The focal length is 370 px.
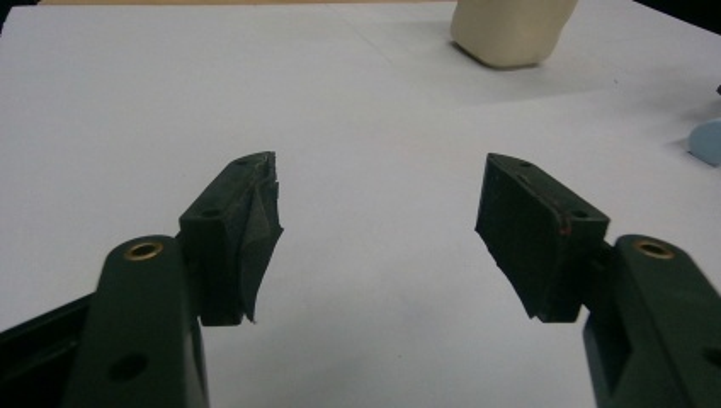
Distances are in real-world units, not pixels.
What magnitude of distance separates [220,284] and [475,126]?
224mm

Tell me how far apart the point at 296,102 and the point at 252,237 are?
181 millimetres

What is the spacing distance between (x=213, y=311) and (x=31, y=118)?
8.38 inches

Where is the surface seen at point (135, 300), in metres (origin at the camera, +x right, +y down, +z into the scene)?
(-0.037, 0.016, 0.061)

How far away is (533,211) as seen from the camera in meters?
0.09

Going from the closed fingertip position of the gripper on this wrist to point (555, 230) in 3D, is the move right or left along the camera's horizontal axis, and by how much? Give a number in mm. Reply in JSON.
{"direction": "right", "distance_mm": 36}

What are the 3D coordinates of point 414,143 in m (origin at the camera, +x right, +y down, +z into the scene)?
(0.034, -0.039, 0.235)

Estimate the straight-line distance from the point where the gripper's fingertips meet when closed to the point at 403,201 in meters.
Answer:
0.09

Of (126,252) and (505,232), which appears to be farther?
(505,232)

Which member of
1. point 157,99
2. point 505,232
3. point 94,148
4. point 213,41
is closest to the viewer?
point 505,232

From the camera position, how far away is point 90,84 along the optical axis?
0.789ft

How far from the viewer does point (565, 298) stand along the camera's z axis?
0.08m

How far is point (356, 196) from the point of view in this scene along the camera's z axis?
194 millimetres

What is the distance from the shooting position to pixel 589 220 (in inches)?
2.93

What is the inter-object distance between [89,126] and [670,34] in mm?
658

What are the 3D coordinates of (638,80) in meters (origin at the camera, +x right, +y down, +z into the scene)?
(0.273, -0.122, 0.359)

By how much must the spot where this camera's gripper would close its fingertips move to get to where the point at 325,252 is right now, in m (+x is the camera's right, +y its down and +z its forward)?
(-0.020, 0.026, 0.057)

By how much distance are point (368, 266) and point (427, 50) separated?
26.5cm

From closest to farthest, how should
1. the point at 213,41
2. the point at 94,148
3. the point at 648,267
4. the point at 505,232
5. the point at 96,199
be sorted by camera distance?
1. the point at 648,267
2. the point at 505,232
3. the point at 96,199
4. the point at 94,148
5. the point at 213,41

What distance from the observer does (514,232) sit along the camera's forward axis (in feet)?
0.31

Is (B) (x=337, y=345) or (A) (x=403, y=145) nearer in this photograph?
(B) (x=337, y=345)

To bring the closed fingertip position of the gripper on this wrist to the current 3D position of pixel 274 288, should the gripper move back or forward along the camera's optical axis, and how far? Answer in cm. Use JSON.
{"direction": "forward", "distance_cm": 4.1}

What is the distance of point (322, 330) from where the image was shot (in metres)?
0.14

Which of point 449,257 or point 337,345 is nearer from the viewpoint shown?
point 337,345

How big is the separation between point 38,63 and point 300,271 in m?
0.25

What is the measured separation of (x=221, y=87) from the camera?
25.7 centimetres

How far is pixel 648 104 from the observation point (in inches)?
12.73
